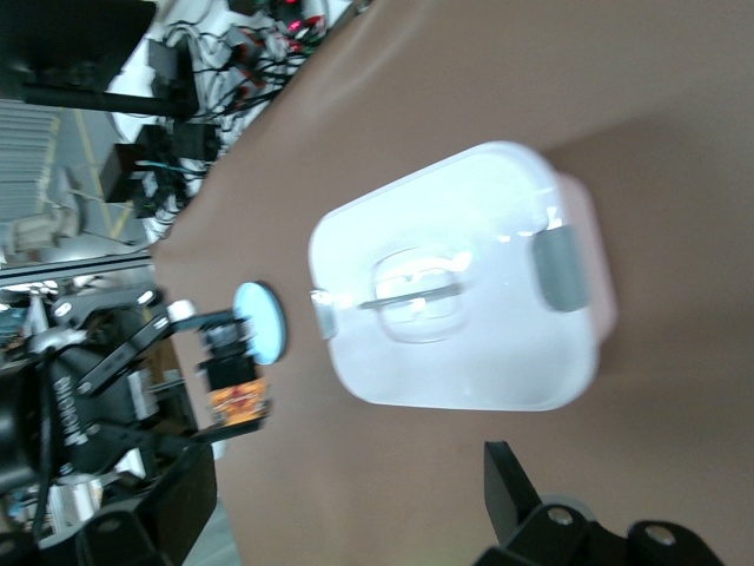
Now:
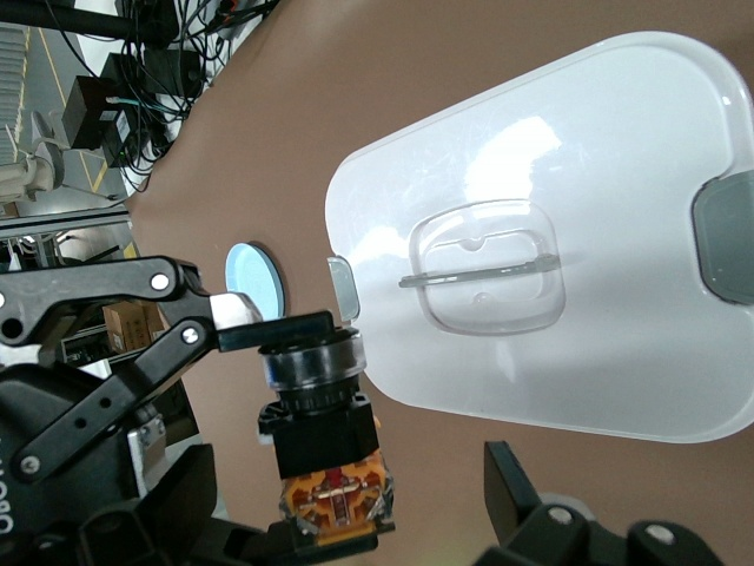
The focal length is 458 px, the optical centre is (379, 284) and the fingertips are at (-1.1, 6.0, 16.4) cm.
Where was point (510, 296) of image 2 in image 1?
[435, 313]
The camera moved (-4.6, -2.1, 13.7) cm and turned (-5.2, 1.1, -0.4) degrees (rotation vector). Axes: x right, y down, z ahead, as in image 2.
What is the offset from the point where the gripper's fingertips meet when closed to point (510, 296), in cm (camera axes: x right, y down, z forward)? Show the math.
In image 1: (435, 313)
Lens distortion: small
Without the rotation = (435, 313) rotated by (5.2, -1.1, 0.4) degrees = (426, 272)
Parallax in x = 426 - 510 = -84 px
Pixels from centre = 426 - 379 = 47 px
Depth = (focal length · move right - pixels from centre · move ahead) / parallax = (458 · (-4.6) - 47 · 13.7) / (-84) = (-2106.8 - 643.9) / (-84) = -2750.7 / (-84) = 32.7 cm
Right of the camera = (x - centre x) · depth / focal length = (510 - 379) · 32.7 / 458 = 9.4 cm
Down from the camera = (y - centre y) · depth / focal length = (296 - 284) · 32.7 / 458 = 0.9 cm
Offset = (right, down, depth) - fingertips = (9.4, 0.9, 32.7) - (-1.1, 6.0, 16.4) = (10.5, -5.1, 16.3) cm
Between the fingers? no
